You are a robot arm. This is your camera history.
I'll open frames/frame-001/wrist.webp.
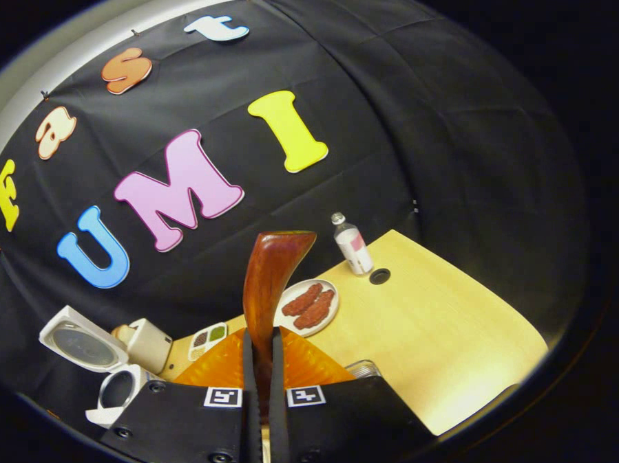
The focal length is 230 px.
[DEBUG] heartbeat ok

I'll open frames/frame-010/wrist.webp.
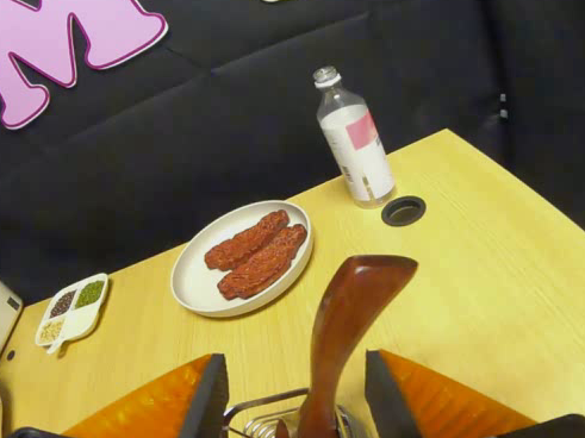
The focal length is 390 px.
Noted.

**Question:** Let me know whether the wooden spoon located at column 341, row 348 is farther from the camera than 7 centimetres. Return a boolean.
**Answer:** True

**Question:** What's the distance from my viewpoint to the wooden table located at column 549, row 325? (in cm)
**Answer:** 24.0

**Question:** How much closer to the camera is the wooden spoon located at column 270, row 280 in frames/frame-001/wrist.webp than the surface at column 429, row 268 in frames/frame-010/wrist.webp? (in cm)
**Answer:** 24.3

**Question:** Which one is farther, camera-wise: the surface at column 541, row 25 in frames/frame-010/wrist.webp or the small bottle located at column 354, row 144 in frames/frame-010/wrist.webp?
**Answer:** surface at column 541, row 25 in frames/frame-010/wrist.webp

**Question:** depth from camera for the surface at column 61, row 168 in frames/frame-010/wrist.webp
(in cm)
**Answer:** 59.9

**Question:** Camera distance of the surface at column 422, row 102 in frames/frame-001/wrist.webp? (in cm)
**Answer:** 51.3

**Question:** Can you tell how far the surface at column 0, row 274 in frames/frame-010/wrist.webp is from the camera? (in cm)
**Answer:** 69.7

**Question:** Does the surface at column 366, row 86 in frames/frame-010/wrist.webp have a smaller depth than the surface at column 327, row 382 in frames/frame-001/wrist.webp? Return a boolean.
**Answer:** False

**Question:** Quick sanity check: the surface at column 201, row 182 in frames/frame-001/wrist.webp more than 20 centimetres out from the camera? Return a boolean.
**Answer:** True

